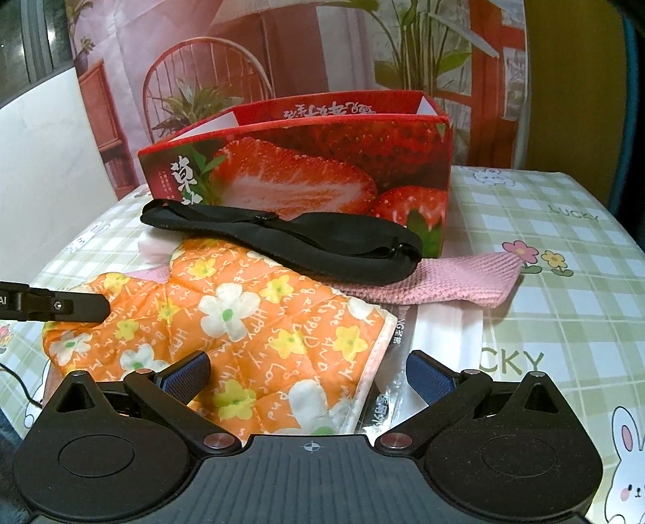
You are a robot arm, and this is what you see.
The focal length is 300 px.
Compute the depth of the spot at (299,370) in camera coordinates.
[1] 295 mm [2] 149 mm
2
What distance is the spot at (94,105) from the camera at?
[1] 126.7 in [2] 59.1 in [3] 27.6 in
3
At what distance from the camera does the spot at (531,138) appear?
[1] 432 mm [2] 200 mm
1
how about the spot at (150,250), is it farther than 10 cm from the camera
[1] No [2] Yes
2
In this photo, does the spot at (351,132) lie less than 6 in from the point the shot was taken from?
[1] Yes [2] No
2
